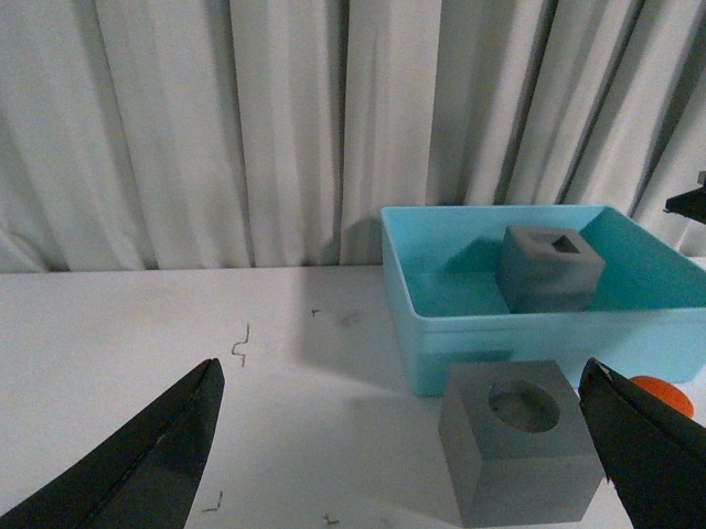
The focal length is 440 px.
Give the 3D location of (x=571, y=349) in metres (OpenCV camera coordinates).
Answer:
(0.202, 0.073, 0.404)

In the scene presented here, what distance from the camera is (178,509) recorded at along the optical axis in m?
0.081

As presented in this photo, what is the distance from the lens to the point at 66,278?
60.7 cm

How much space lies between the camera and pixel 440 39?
1.598 ft

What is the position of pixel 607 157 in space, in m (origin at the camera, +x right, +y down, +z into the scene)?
(0.336, -0.150, 0.576)

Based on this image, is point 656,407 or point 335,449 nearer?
point 656,407

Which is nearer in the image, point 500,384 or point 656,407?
point 656,407

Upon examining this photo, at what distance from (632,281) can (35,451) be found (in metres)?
0.656

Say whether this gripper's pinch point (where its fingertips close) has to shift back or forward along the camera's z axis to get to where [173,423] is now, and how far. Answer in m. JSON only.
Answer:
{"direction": "back", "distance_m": 0.025}

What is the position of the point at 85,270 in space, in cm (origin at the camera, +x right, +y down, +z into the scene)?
(-37.8, -0.1, 61.8)

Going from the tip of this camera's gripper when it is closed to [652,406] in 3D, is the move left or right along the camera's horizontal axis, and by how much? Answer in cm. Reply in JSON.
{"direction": "right", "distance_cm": 4.7}

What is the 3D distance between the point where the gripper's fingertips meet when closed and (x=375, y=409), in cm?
33.7

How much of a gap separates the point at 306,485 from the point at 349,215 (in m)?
0.341

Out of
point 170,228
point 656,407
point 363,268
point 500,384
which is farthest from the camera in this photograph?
point 363,268

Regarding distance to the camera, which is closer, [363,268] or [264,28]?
[264,28]

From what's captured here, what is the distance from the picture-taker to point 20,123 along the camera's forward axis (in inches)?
19.51

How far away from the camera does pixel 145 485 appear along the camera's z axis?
0.070 m

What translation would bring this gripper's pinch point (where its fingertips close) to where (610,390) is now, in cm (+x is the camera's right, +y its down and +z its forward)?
(4.4, 0.3, -1.3)

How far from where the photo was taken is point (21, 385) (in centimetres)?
44.3

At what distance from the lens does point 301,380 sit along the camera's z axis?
1.477 feet

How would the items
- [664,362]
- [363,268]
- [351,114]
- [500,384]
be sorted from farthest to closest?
[363,268], [351,114], [664,362], [500,384]

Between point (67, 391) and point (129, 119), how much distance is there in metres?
0.303

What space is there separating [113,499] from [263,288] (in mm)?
536

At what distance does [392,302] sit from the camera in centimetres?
51.8

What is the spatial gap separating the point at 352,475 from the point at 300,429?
0.066 metres

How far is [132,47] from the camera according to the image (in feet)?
1.502

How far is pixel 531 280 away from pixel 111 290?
533 millimetres
